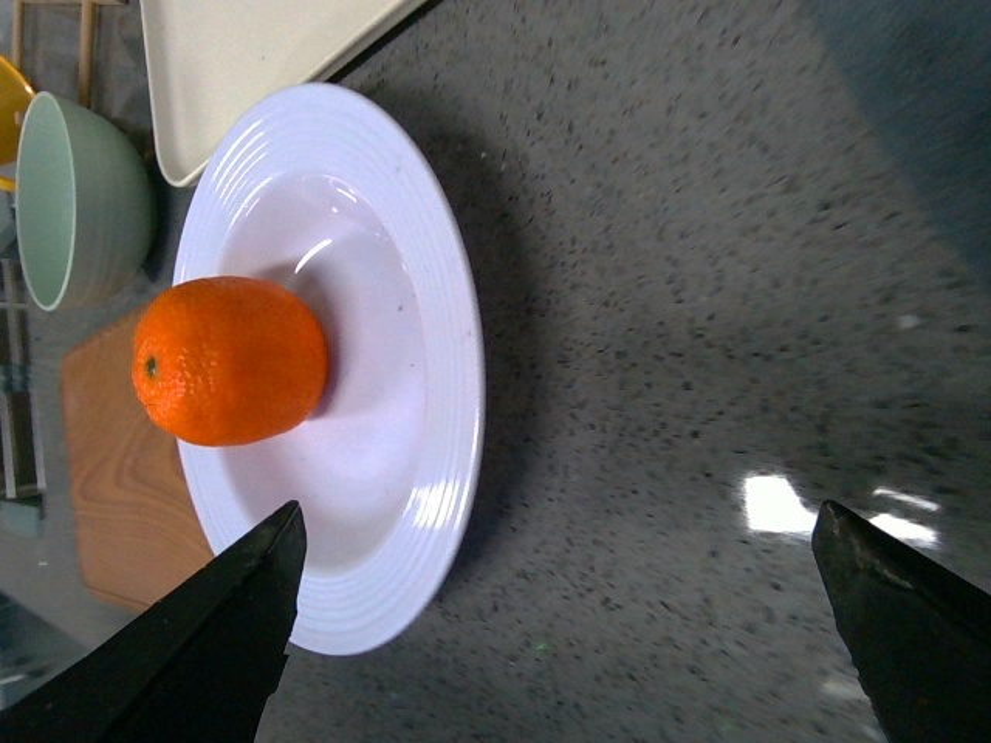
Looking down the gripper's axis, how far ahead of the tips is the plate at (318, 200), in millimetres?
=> 185mm along the approach axis.
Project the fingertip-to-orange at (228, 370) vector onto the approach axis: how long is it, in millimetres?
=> Close to 128mm.
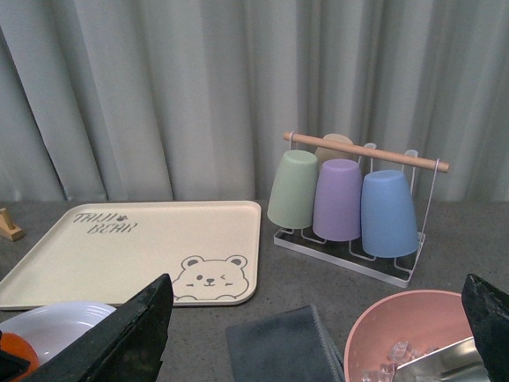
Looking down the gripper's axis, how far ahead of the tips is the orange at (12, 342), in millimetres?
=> 163mm along the approach axis.
